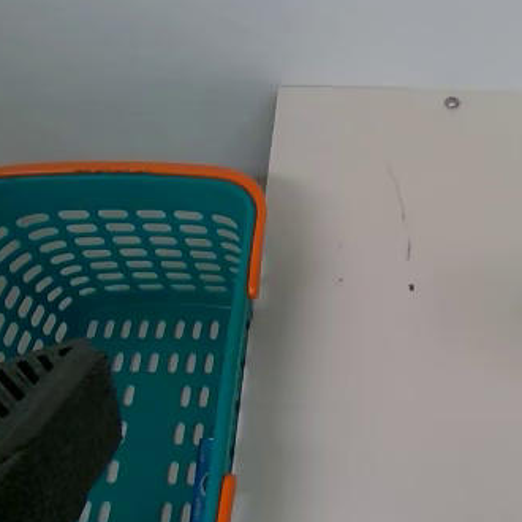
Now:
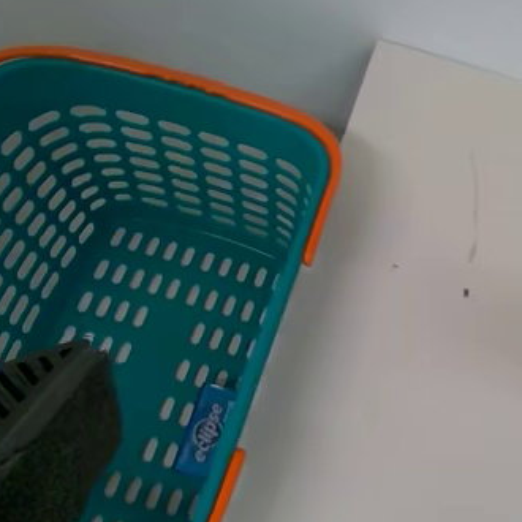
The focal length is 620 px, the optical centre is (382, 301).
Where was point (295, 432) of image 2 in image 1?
[283, 454]
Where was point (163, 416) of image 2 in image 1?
[171, 480]
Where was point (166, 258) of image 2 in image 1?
[141, 336]
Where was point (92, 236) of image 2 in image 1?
[67, 334]
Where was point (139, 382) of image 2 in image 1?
[142, 455]
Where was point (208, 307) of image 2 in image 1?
[189, 370]
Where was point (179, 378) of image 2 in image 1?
[177, 442]
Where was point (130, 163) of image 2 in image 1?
[84, 257]
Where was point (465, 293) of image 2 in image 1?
[411, 289]
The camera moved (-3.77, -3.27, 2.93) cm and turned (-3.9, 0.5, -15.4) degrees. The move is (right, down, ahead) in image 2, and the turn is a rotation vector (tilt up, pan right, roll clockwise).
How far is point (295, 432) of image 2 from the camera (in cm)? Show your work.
Same point in image 1: (283, 454)
Lens distortion: small
Corrected for the turn = (283, 454) rotated by (3.9, -0.5, 15.4) degrees = (248, 379)
Parallax in y = 379 − 432 = -53 px
Pixels from centre = 379 − 301 = 78 px
Depth = (focal length × move down − pixels from centre × move ahead) / parallax = (620 × (-3.27) − 78 × 2.93) / (-53) = (-2027.4 − 228.54) / (-53) = -2255.94 / (-53) = 42.6 cm
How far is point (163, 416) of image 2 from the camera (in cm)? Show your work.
Same point in image 1: (171, 480)
Lens distortion: small
Corrected for the turn = (171, 480) rotated by (3.9, -0.5, 15.4) degrees = (134, 374)
Parallax in y = 374 − 416 = -42 px
Pixels from centre = 374 − 301 = 73 px
Depth = (focal length × move down − pixels from centre × move ahead) / parallax = (620 × (-3.27) − 73 × 2.93) / (-42) = (-2027.4 − 213.89) / (-42) = -2241.29 / (-42) = 53.4 cm
